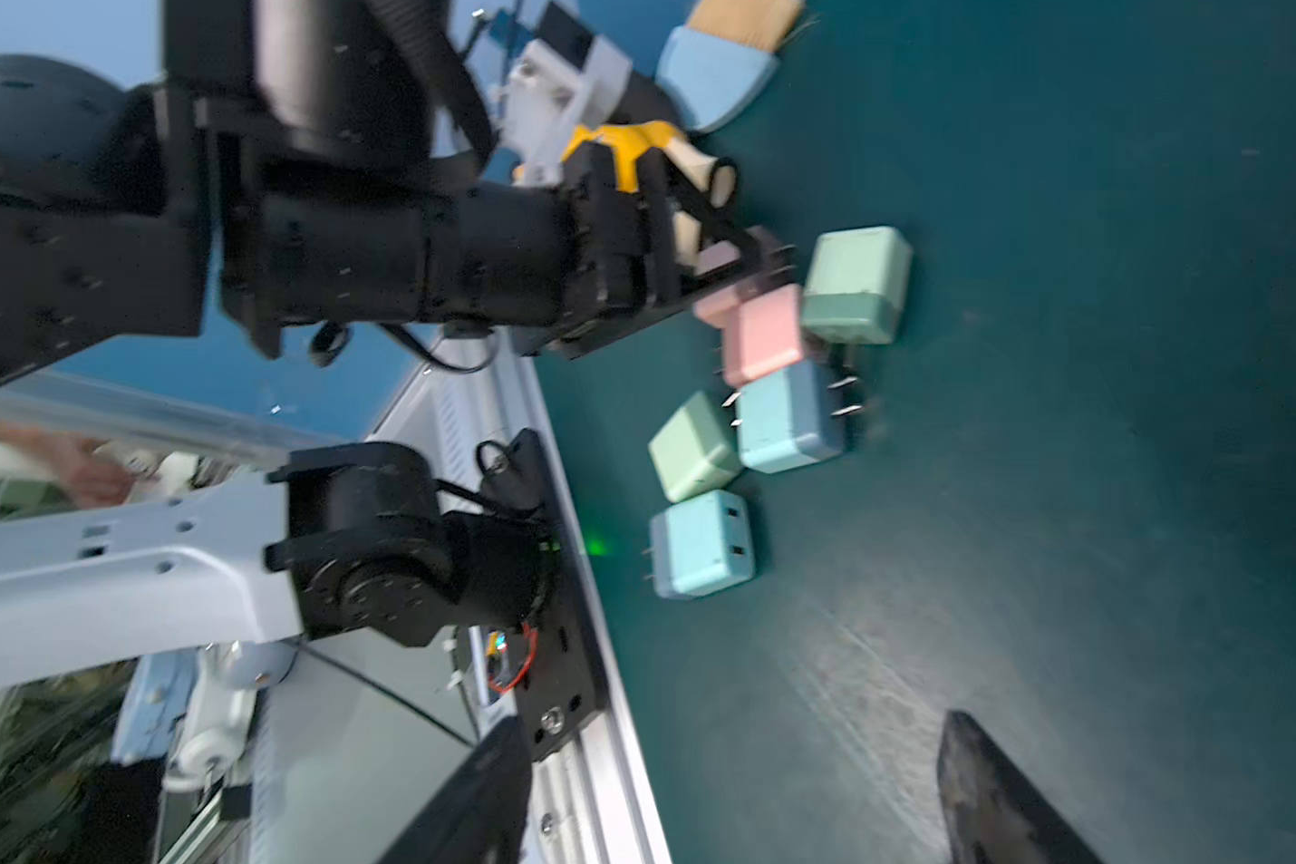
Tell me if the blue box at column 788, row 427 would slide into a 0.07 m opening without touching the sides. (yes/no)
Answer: Yes.
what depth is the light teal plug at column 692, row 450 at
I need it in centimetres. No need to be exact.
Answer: The light teal plug at column 692, row 450 sits 31 cm from the camera.
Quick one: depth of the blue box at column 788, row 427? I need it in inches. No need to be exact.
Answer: The blue box at column 788, row 427 appears at a camera distance of 11 in.
